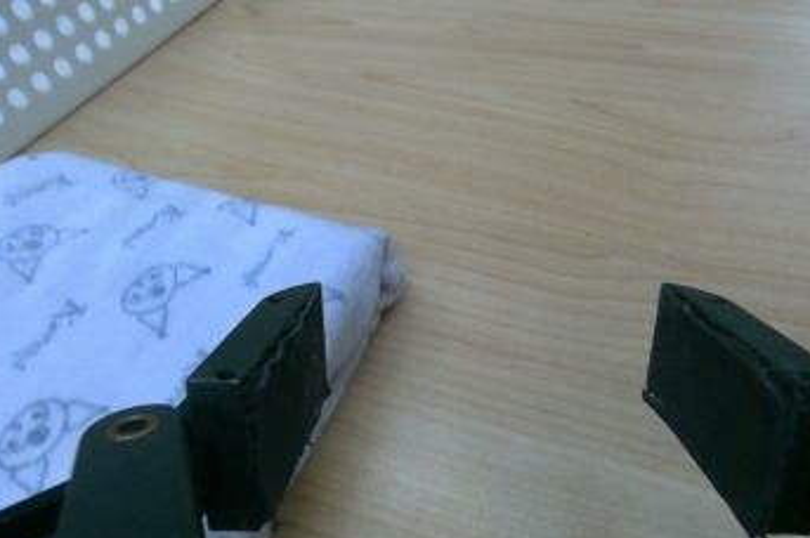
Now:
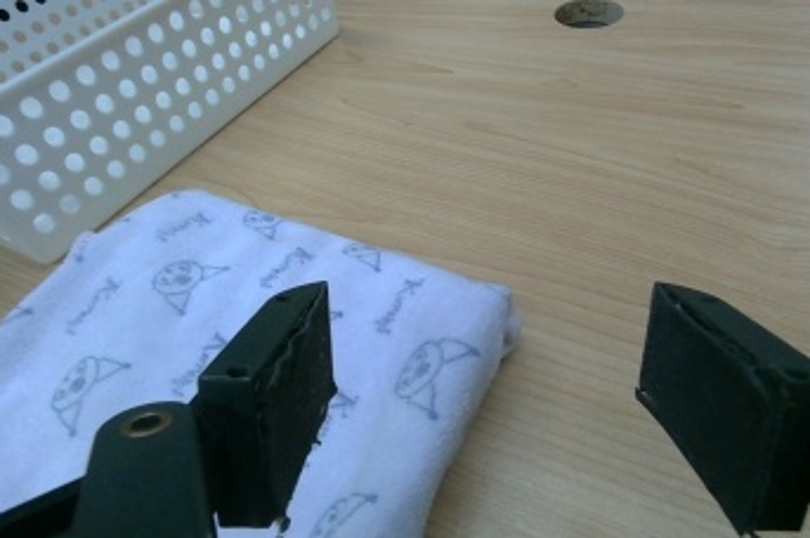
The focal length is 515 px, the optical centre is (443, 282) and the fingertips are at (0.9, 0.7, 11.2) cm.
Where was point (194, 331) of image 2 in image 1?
[43, 299]
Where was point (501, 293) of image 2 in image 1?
[376, 236]
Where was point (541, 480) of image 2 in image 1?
[425, 429]
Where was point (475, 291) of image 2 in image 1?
[348, 235]
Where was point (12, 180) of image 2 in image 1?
out of view
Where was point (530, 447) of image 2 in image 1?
[414, 396]
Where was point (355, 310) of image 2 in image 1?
[224, 265]
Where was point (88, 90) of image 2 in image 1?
out of view
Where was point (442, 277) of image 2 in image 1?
[316, 224]
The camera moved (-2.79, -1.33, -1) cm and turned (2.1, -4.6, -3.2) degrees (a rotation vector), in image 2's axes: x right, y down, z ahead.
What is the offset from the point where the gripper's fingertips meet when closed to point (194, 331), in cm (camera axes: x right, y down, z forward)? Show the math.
Match in image 1: (43, 299)
Lens distortion: small
Without the rotation = (43, 299) rotated by (-2.1, 4.6, 3.2) degrees = (104, 296)
Shift in x = 104 - 194 = -90 px
Pixels from centre = 104 - 443 = -339 px
Depth = (focal length * move right - pixels from centre * move ahead) / shift = (515 * (-2.79) - (-339) * (-1)) / (-90) = (-1436.85 - 339) / (-90) = -1775.85 / (-90) = 19.7 cm
Right of the camera = (x - centre x) * depth / focal length = (194 - 443) * 19.7 / 515 = -9.5 cm
Down from the camera = (y - centre y) * depth / focal length = (331 - 282) * 19.7 / 515 = 1.9 cm
From the fingertips = (right, down, depth) - fingertips = (-9.5, 1.9, 19.7) - (0.9, 0.7, 11.2) = (-10.4, 1.2, 8.5) cm
Between the fingers? no
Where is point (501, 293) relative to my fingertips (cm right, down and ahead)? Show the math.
Match in image 1: (376, 236)
Lens distortion: small
Without the rotation = (376, 236) rotated by (-2.1, 4.6, 3.2) degrees = (420, 253)
Shift in x = 420 - 501 = -81 px
Pixels from centre = 420 - 443 = -23 px
Depth = (focal length * move right - pixels from centre * move ahead) / shift = (515 * (-2.79) - (-23) * (-1)) / (-81) = (-1436.85 - 23) / (-81) = -1459.85 / (-81) = 18.0 cm
Right of the camera = (x - centre x) * depth / focal length = (501 - 443) * 18.0 / 515 = 2.0 cm
Down from the camera = (y - centre y) * depth / focal length = (293 - 282) * 18.0 / 515 = 0.4 cm
From the fingertips = (right, down, depth) - fingertips = (2.0, 0.4, 18.0) - (0.9, 0.7, 11.2) = (1.1, -0.3, 6.8) cm
Between the fingers? no
